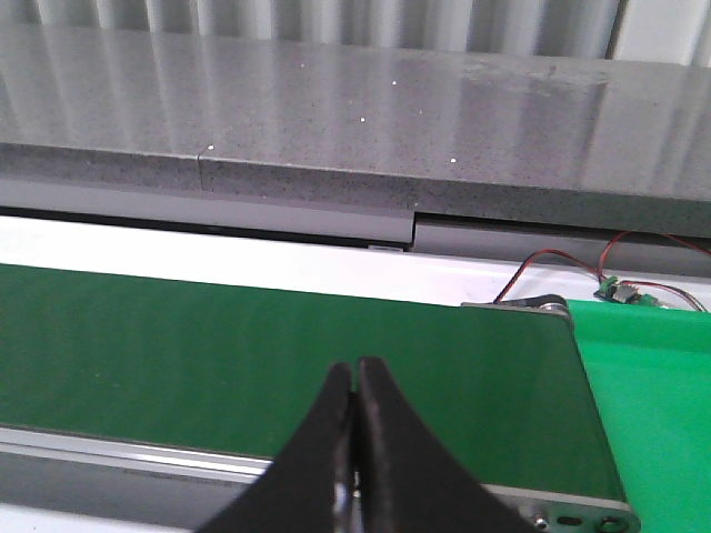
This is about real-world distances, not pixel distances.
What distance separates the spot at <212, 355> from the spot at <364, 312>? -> Around 4 in, point to point.
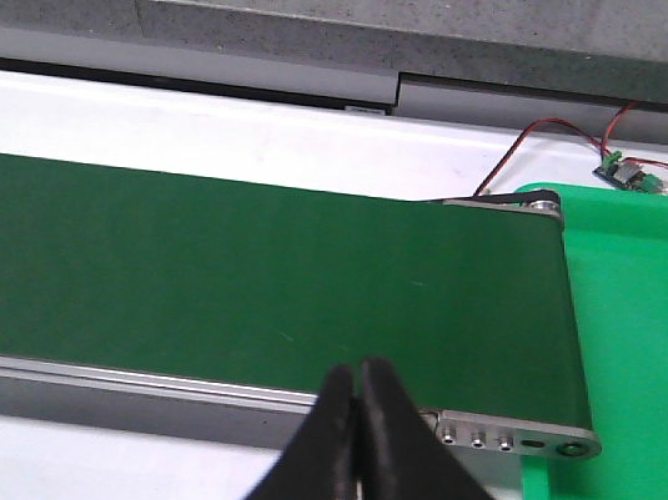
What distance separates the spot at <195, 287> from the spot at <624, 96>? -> Around 15 in, point to point.
